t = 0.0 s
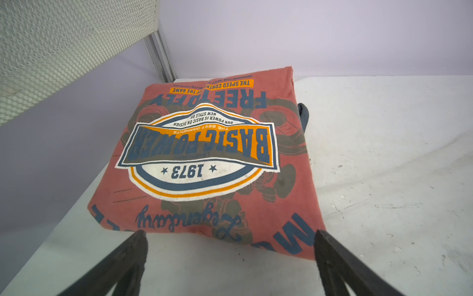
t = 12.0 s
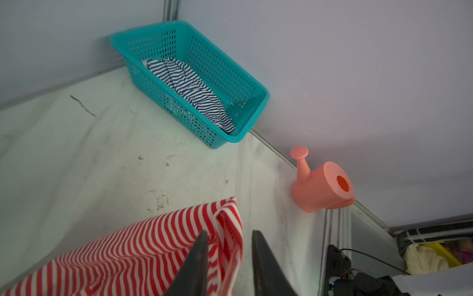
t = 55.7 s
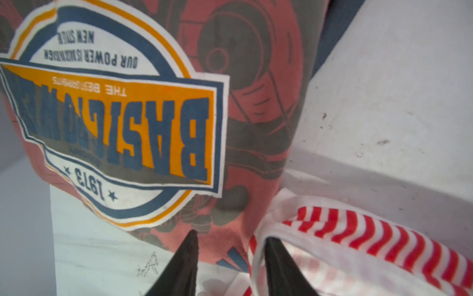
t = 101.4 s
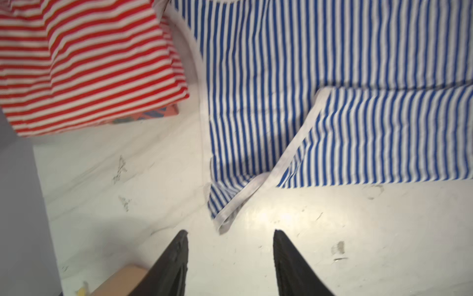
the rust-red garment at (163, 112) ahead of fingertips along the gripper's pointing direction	0.164 m.
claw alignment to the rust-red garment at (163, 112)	0.092 m left, then 0.023 m up.
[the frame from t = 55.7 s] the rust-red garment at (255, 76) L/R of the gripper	Right.
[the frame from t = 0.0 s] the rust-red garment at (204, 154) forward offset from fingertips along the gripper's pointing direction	0.089 m.
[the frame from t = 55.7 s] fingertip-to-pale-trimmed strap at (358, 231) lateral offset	0.073 m right.
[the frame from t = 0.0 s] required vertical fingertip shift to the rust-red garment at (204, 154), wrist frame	0.003 m up.
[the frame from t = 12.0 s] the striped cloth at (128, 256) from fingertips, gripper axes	0.122 m left, then 0.110 m down, then 0.062 m forward.
